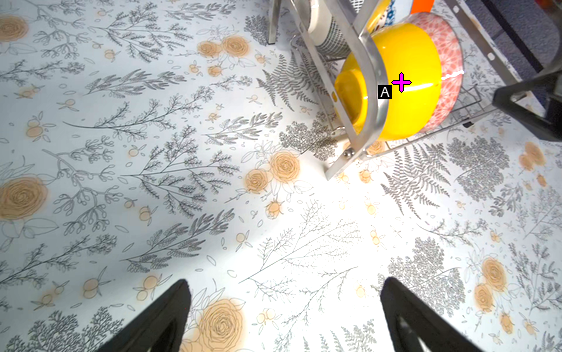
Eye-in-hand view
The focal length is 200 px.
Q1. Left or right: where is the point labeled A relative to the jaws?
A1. right

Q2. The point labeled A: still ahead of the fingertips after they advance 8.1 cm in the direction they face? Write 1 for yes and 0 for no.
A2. 1

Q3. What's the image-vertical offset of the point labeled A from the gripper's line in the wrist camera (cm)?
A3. up: 7.7 cm

